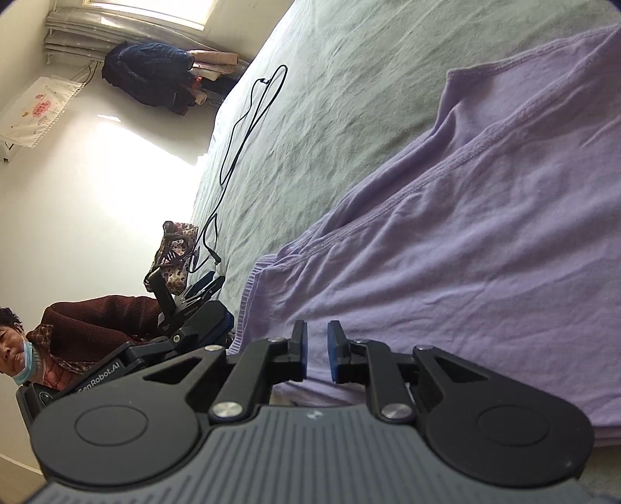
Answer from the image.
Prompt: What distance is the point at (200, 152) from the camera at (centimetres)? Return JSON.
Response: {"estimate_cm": 215.4}

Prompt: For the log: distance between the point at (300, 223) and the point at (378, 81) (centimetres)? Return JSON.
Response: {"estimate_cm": 16.5}

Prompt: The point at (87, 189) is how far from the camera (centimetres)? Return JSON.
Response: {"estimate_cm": 148.1}

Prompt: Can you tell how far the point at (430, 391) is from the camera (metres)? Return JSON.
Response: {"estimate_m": 0.067}

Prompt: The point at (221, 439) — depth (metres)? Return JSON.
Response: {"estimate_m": 0.046}

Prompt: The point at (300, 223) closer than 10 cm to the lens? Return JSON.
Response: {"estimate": false}

